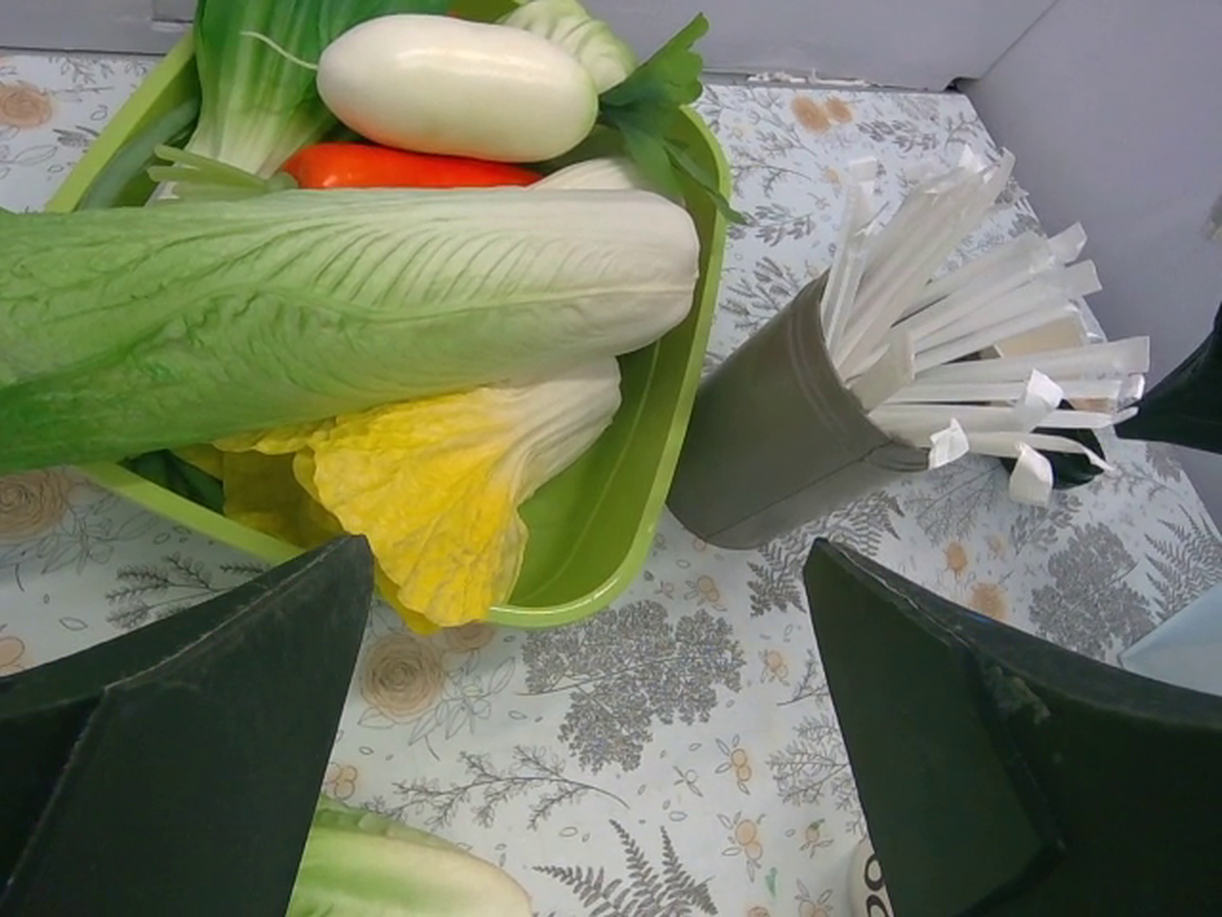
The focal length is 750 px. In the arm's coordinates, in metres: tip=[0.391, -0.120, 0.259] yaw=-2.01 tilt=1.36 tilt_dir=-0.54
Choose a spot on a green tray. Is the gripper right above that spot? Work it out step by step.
Green tray: at (592, 524)
Spot straight below the gripper: (386, 712)
Offset right in the picture ≈ 0.088 m
Offset up in the picture ≈ 0.095 m
Picture right, in the arm's axes = (cos(yaw), sin(yaw)) = (cos(-2.01), sin(-2.01)) = (-0.425, -0.905)
Picture up, in the arm's axes = (-sin(yaw), cos(yaw)) = (0.905, -0.425)
Move = offset right · picture right + offset up · picture up = 0.088 · (-0.425, -0.905) + 0.095 · (0.905, -0.425) = (0.049, -0.120) m
New position = tip + move = (0.391, -0.120) + (0.049, -0.120) = (0.440, -0.240) m
Distance to move = √(0.049² + (-0.120)²) = 0.130 m
Lined up (within 0.02 m)? 0.130 ≥ 0.02, so no
